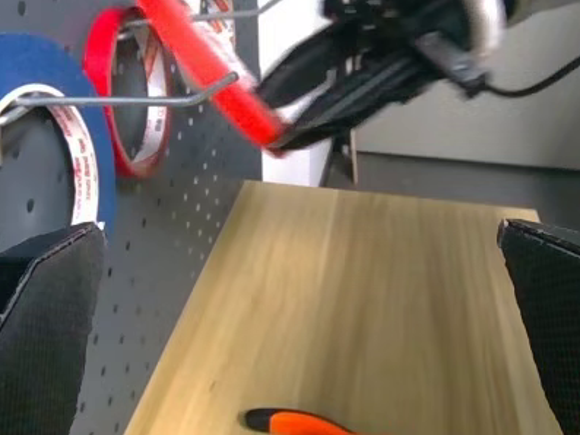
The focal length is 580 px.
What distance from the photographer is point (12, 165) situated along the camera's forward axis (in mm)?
210

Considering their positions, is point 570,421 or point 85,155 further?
point 85,155

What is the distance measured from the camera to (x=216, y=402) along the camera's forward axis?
0.366 metres

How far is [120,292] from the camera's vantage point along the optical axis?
32.3cm

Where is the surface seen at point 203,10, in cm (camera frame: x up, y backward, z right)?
(13.7, -37.1, -5.7)

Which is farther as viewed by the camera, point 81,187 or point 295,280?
point 295,280

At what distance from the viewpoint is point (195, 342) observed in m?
0.408

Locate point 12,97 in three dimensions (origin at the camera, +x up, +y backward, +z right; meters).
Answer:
(0.043, -0.196, -0.099)

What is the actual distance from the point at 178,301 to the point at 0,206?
22.9 cm

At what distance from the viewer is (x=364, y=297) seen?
45.2cm

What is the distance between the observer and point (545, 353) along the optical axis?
9.2 cm

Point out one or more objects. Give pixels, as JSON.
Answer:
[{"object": "smaller red roll", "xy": [116, 91]}, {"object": "tape", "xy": [200, 56]}]

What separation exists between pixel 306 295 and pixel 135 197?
173 millimetres

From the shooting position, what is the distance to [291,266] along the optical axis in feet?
1.588

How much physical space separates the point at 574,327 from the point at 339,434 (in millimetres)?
279

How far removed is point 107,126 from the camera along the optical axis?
0.256 metres

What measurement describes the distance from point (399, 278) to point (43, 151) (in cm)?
31.9

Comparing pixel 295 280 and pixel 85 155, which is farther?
pixel 295 280
